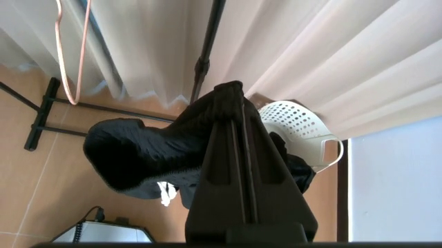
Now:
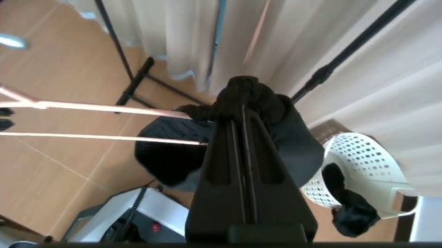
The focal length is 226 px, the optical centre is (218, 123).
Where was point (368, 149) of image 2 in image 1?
[295, 112]
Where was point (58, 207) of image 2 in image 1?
out of view
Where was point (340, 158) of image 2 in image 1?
[276, 125]
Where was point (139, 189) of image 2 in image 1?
[75, 227]
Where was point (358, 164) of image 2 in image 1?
[292, 127]
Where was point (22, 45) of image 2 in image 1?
out of view
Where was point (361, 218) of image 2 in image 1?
[299, 178]
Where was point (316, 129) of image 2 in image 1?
hidden
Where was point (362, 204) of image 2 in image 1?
[299, 166]
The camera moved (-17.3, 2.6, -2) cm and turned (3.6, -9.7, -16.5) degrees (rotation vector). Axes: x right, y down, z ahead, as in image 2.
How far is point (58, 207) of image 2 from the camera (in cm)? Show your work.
Match in image 1: out of view, so can't triangulate
Depth: about 111.6 cm
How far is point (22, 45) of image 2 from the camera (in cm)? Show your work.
Match in image 1: out of view, so can't triangulate
Depth: about 134.1 cm
